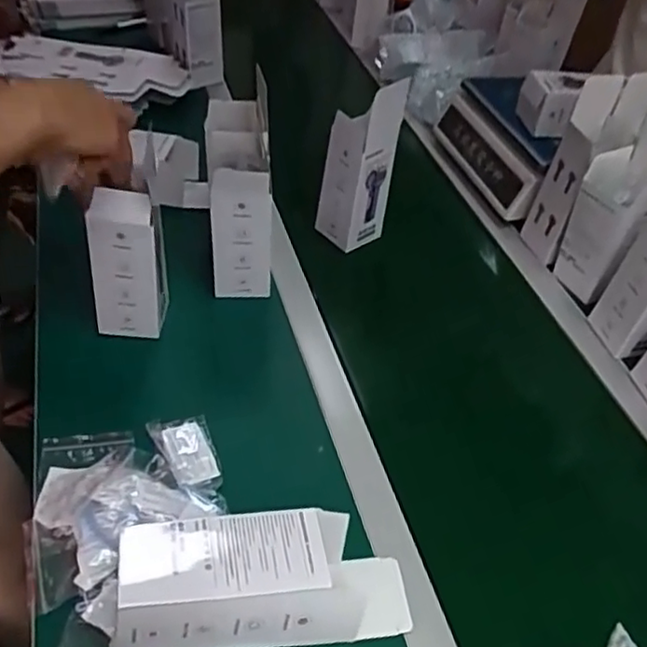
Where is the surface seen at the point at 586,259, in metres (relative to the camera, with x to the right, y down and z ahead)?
(0.345, -0.084, 0.860)

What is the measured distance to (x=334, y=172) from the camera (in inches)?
34.14

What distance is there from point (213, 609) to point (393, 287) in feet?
2.64

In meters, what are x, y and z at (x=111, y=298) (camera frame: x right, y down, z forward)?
(-0.234, -0.027, 0.725)

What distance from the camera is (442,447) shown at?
1134mm

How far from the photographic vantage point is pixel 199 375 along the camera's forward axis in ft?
3.03

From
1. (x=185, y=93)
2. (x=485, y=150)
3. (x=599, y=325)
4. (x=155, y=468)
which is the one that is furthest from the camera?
(x=185, y=93)

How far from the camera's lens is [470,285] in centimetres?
113.8

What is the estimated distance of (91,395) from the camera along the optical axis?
93.1cm

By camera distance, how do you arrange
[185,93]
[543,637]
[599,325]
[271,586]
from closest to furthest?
1. [271,586]
2. [599,325]
3. [543,637]
4. [185,93]

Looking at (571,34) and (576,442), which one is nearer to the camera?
(576,442)

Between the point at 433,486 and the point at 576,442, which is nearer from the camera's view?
the point at 576,442

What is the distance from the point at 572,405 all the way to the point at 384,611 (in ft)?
1.88

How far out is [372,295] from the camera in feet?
4.06

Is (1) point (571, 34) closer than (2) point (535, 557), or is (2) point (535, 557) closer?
(2) point (535, 557)

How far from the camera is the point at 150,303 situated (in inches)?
28.95

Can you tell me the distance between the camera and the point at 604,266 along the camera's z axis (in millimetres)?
835

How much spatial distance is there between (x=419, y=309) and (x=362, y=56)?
58.0cm

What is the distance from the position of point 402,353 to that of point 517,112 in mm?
453

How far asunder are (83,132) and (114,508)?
32.7 centimetres

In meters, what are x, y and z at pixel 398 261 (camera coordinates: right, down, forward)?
(0.139, -0.115, 1.211)

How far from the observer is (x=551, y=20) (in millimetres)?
1151

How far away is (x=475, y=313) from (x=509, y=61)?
18.45 inches
